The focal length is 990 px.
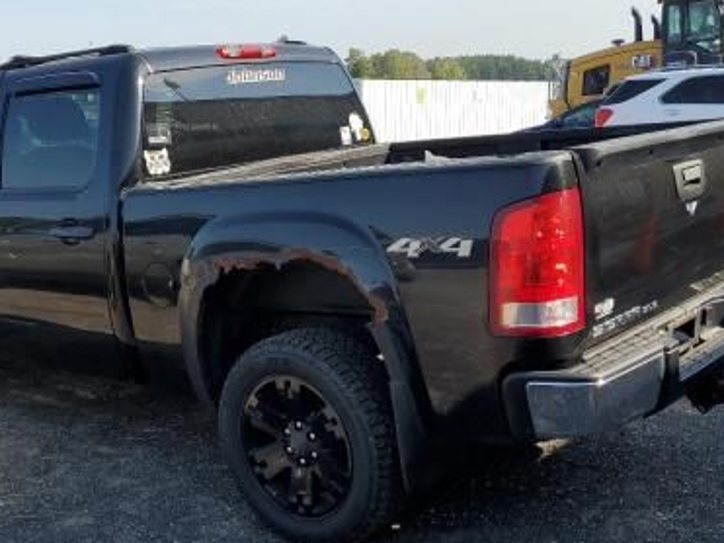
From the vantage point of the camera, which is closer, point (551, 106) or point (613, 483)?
point (613, 483)

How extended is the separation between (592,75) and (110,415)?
16.8 m

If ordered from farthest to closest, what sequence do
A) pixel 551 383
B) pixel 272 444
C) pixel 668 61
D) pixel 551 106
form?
pixel 551 106 → pixel 668 61 → pixel 272 444 → pixel 551 383

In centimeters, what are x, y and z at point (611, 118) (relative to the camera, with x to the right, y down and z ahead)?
(333, -205, 1362)

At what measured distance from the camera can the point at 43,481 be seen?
171 inches

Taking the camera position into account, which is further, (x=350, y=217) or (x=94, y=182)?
(x=94, y=182)

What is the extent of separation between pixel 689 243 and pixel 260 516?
189 cm

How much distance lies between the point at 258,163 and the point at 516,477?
182 centimetres

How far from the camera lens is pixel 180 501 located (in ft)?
13.4

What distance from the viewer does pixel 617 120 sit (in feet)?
44.9

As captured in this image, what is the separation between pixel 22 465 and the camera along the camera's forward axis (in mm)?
4553

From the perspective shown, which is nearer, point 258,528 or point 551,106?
point 258,528

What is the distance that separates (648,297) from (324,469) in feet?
4.19

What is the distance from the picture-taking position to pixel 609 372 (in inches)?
121

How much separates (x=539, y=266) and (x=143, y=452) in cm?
248

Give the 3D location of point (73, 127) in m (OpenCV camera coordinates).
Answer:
(-1.30, -0.65, 4.36)

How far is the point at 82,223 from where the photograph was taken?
4173mm

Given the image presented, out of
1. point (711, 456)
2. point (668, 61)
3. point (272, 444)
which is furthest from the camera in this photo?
point (668, 61)

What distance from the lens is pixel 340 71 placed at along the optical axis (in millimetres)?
5354

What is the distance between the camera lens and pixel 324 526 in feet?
11.7

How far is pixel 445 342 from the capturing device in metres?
3.16

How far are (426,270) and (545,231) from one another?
39 centimetres

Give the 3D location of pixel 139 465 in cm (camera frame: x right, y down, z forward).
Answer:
(-103, 90, 450)
